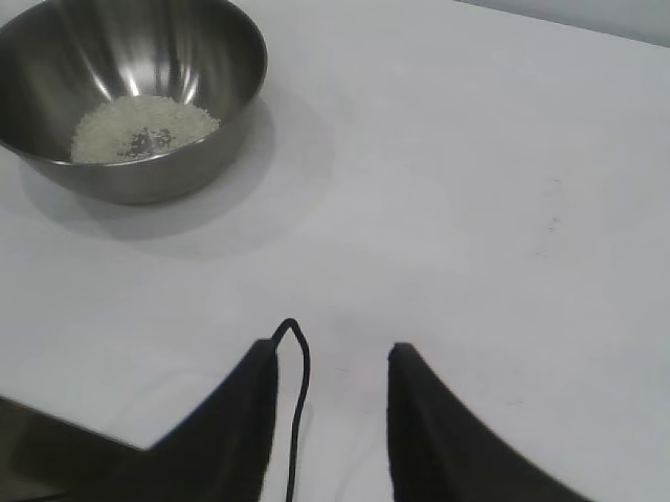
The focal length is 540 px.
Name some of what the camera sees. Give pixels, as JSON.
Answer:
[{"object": "thin black cable", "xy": [298, 397]}]

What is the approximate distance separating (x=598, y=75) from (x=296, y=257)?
1.027 feet

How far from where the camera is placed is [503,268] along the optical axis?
1.144 ft

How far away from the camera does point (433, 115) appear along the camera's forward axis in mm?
428

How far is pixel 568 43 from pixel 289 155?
28.3cm

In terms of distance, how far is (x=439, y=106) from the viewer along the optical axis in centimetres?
43.4

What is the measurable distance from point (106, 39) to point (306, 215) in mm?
206

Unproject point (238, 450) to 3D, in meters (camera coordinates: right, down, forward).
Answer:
(-0.014, 0.030, 0.077)

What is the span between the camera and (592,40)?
49.1 centimetres

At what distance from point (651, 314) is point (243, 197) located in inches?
10.76

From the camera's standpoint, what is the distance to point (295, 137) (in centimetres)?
40.9

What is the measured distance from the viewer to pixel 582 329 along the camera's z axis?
0.33 m

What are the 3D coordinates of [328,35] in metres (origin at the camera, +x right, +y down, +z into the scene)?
(-0.009, -0.183, 0.482)

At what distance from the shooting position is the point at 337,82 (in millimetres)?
446

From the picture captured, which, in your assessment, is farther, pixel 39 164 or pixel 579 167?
pixel 579 167

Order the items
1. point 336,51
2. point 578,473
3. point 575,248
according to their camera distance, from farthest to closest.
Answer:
point 336,51
point 575,248
point 578,473

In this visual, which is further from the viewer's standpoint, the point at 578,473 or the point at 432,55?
the point at 432,55

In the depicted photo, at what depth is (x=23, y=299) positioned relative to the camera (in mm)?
330
